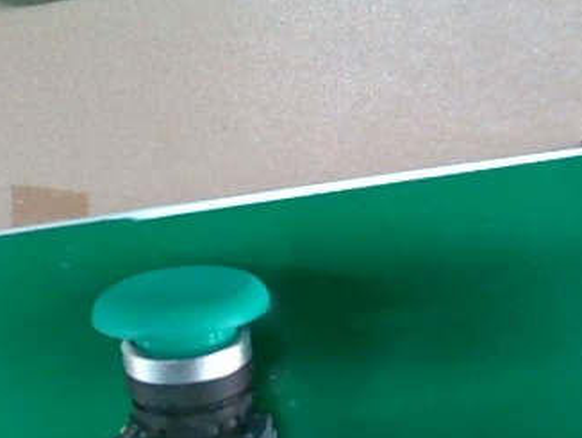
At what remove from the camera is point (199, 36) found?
242 millimetres

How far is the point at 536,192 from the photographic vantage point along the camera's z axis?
6.29 inches

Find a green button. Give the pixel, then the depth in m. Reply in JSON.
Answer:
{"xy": [179, 406], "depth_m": 0.152}

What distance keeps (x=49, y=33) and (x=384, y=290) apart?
15.6cm

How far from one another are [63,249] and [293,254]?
0.194 feet

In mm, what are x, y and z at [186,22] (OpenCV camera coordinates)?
(-34, -65, 242)

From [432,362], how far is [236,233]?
2.28 inches

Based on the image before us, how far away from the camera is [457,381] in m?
0.166

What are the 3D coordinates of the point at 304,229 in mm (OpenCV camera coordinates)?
(3, 3, 170)

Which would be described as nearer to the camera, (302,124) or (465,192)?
(465,192)

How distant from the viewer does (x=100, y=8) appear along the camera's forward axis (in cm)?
24.7

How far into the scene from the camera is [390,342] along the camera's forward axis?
0.168 m

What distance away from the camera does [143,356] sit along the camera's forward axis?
15.4 centimetres

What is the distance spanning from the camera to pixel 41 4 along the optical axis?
25.0cm

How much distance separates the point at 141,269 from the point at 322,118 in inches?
3.52

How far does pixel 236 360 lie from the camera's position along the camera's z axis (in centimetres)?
15.5

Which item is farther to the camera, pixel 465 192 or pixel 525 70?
pixel 525 70

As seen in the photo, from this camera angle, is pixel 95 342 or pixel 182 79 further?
pixel 182 79
